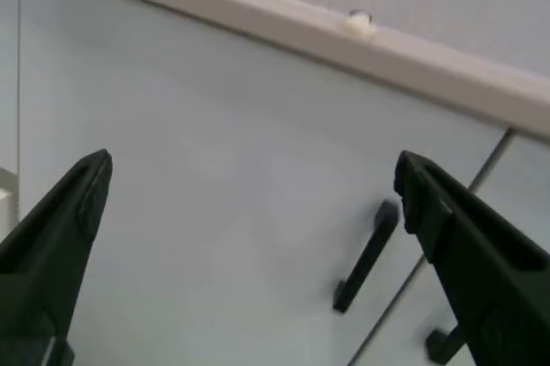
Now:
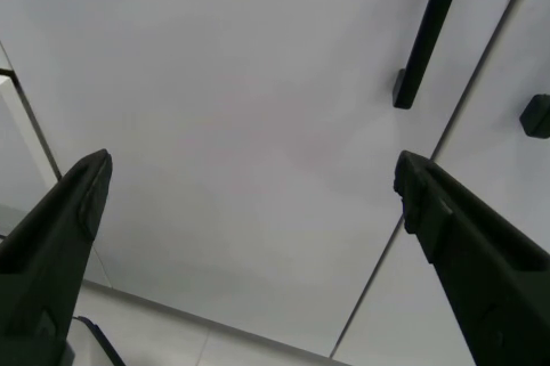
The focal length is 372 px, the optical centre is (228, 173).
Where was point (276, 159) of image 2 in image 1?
[228, 319]
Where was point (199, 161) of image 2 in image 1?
[158, 301]
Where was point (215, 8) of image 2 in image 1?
[211, 195]
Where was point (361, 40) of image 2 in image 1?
[315, 252]
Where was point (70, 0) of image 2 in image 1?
hidden
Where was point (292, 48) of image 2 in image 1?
[263, 240]
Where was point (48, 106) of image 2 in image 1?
hidden
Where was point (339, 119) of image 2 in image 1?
[287, 303]
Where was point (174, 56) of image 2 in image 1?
[166, 215]
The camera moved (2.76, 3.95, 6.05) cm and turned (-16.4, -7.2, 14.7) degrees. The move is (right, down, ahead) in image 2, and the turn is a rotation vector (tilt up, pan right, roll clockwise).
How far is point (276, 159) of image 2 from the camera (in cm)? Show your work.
In image 1: (228, 319)
Lens distortion: small
With the camera's turn undone = (228, 319) rotated by (16.4, 7.2, -14.7) degrees = (295, 198)
Disparity in y = 198 - 159 = 39 px
Pixels from centre = 198 - 173 = 25 px
Depth = (focal length * move down - pixels from centre * move ahead) / disparity = (372 * 3.95 - 25 * 6.05) / 39 = (1469.4 - 151.25) / 39 = 1318.15 / 39 = 33.8 cm
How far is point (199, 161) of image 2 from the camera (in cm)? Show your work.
In image 1: (158, 301)
Lens distortion: small
With the camera's turn undone = (158, 301) rotated by (16.4, 7.2, -14.7) degrees = (227, 197)
Disparity in y = 197 - 161 = 36 px
Pixels from centre = 197 - 173 = 24 px
Depth = (focal length * move down - pixels from centre * move ahead) / disparity = (372 * 3.95 - 24 * 6.05) / 36 = (1469.4 - 145.2) / 36 = 1324.2 / 36 = 36.8 cm
